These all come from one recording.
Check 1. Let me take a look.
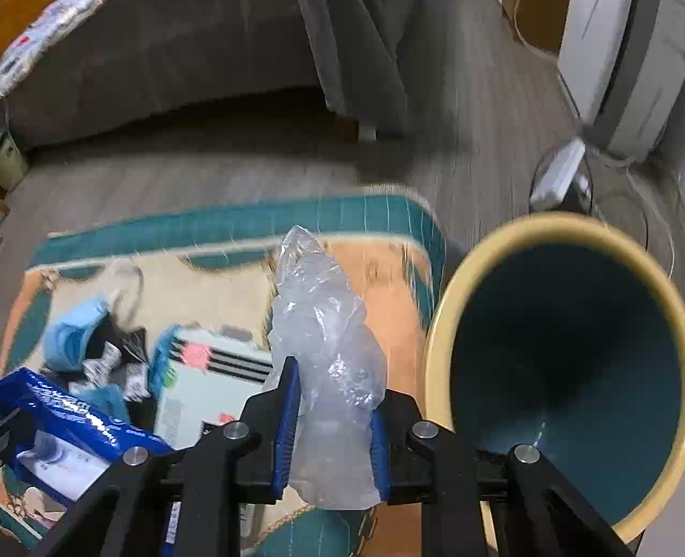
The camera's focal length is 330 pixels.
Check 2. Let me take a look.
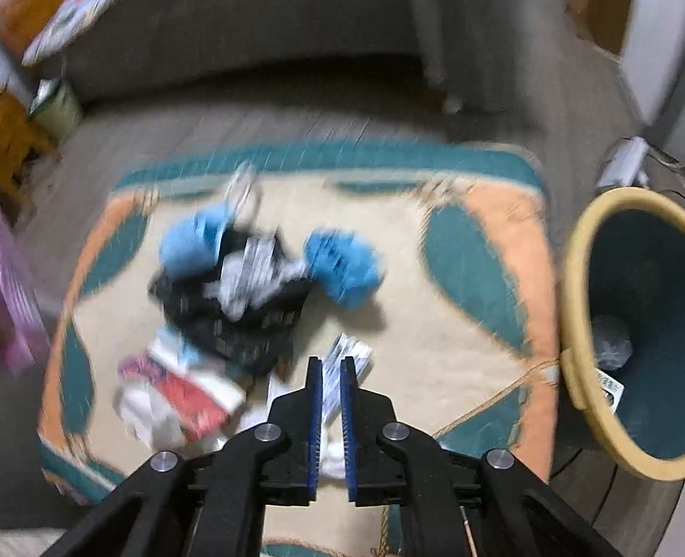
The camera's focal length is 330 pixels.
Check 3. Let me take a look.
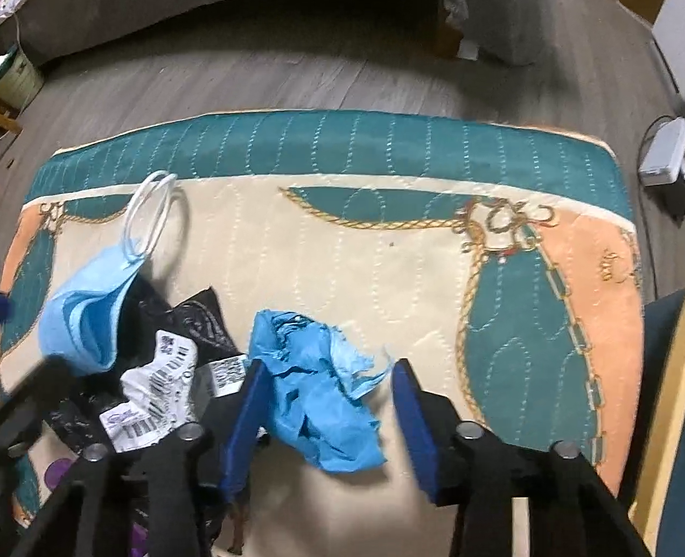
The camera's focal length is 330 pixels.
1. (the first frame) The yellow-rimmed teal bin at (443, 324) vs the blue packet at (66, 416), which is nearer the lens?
blue packet
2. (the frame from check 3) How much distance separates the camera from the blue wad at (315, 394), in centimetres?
10.7
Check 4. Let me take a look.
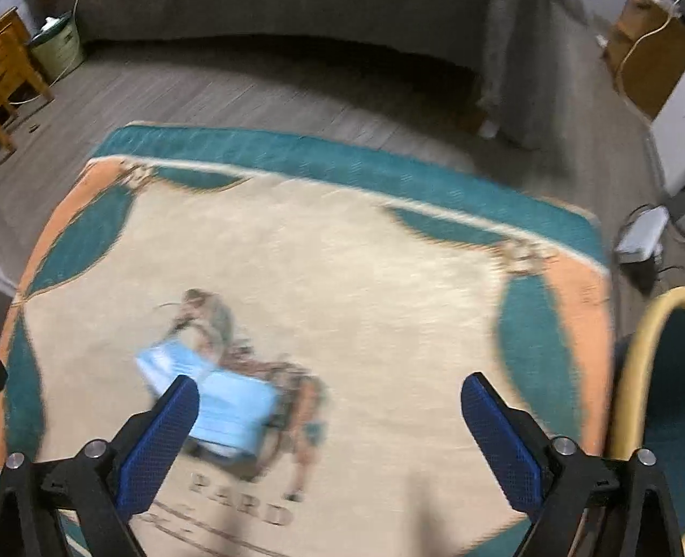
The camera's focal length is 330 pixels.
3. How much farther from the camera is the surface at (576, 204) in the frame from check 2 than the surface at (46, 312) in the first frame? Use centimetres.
23.0
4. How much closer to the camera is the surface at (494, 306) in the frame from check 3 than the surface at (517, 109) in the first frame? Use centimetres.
56.5
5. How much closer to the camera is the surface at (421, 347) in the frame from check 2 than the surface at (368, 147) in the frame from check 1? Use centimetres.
43.3
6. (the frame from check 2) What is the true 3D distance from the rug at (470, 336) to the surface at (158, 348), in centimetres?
24.6
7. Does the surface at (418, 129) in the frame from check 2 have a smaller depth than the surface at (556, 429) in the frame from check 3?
No.
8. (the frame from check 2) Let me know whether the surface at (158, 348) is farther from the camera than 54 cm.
No.
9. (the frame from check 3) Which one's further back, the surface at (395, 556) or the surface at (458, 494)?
surface at (395, 556)
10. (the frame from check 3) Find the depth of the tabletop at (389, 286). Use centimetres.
14.8
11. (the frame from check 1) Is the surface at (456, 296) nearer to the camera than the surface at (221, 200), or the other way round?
surface at (456, 296)
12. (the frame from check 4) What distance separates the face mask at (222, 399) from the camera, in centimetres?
16.1
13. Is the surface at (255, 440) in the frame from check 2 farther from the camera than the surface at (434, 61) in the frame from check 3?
No.
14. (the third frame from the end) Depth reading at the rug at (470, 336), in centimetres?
21.8
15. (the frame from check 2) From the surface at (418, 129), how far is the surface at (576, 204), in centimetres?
35.9
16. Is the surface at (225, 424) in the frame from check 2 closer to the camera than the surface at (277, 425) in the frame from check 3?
No.
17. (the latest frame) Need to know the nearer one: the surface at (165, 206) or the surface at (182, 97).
surface at (165, 206)
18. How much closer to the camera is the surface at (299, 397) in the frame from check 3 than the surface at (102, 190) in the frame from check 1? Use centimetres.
62.1
